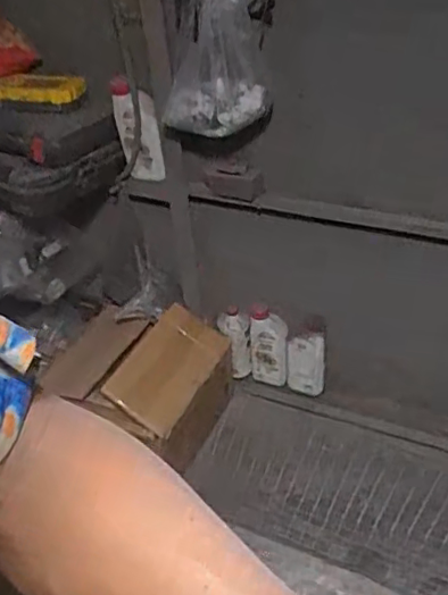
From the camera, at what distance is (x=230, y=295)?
1.69 meters

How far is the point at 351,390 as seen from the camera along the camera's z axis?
1.70 metres

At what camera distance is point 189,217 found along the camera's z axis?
1559 mm

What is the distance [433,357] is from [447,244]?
14.55 inches

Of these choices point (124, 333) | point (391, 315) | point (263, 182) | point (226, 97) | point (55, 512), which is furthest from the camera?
point (124, 333)

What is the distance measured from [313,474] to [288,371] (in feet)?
0.85

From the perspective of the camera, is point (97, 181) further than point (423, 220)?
Yes

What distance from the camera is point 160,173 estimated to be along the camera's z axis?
57.99 inches

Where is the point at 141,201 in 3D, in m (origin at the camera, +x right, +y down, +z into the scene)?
(-0.200, -0.234, 1.561)

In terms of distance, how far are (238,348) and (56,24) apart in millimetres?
896

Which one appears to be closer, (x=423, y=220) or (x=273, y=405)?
(x=423, y=220)

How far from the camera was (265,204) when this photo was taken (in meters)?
1.43

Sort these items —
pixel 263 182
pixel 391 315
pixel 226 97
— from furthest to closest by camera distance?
pixel 391 315 > pixel 263 182 > pixel 226 97

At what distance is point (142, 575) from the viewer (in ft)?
0.93

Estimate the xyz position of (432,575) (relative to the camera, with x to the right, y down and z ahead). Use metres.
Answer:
(0.445, 0.591, 1.392)

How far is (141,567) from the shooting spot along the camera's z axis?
0.936ft

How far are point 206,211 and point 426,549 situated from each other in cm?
90.0

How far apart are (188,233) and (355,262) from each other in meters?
0.42

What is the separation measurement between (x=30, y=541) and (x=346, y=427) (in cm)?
141.5

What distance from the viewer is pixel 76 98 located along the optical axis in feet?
4.61

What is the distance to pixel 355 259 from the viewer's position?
1.45 meters

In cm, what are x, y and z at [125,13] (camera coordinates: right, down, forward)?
(-20.6, -59.5, 132.4)

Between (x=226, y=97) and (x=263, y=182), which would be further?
(x=263, y=182)
